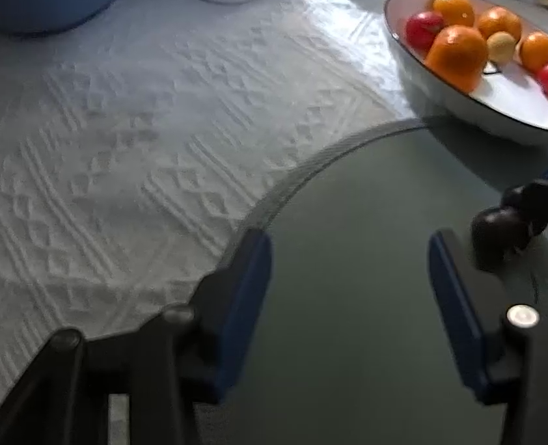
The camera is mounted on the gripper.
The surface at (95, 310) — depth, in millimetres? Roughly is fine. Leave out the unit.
142

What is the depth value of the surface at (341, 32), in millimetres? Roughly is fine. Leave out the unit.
261

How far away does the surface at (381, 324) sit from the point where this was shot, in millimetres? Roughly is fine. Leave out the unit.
151

